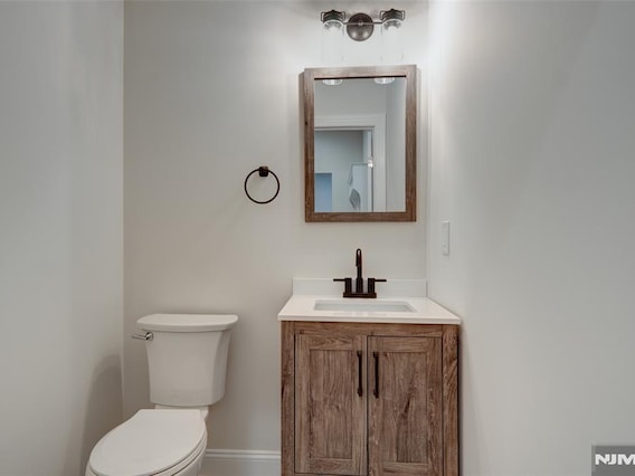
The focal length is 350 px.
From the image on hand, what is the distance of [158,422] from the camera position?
1.38 meters

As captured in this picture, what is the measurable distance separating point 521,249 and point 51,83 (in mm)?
1774

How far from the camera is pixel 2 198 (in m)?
1.14

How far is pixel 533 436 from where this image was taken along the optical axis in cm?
91

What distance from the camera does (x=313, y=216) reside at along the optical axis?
1.85 m

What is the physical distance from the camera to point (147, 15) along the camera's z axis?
6.16 ft

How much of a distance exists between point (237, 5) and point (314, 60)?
517 millimetres

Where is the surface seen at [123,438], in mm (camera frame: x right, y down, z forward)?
(-717, 740, 1268)

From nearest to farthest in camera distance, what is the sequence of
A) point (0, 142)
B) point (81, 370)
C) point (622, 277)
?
point (622, 277) < point (0, 142) < point (81, 370)

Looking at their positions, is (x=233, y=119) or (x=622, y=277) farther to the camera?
(x=233, y=119)

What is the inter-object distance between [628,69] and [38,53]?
1779 millimetres

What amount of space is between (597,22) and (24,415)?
1979 millimetres

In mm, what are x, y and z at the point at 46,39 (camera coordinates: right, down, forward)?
(-1056, -772, 1325)

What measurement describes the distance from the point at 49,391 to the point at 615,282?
1808 millimetres

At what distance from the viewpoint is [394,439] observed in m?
1.37

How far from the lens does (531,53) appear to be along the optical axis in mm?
922

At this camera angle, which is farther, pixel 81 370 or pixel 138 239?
pixel 138 239

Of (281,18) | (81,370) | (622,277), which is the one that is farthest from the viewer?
(281,18)

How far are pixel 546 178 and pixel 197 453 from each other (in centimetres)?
139

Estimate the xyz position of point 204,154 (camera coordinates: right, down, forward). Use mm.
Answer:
(-618, -452, 1881)

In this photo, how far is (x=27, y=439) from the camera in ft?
4.02

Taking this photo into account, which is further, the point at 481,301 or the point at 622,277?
the point at 481,301

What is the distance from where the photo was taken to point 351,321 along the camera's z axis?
1378mm
